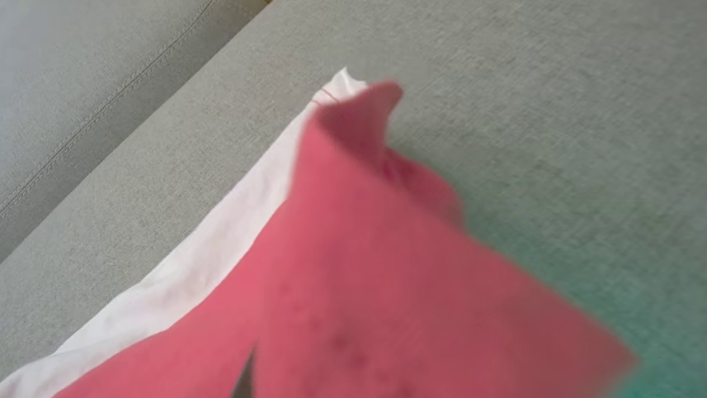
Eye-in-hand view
Is point <421, 91> or is point <671, 309> the farther one from the camera?
=> point <421, 91>
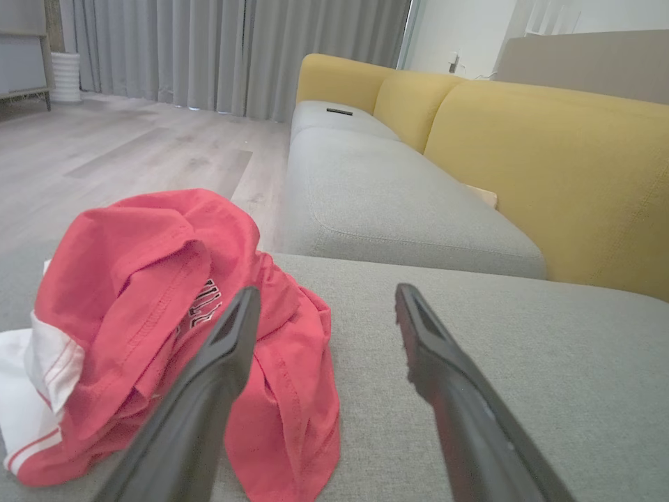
Is point <180, 403> or is point <449, 143> the farther one from the camera?
=> point <449, 143>
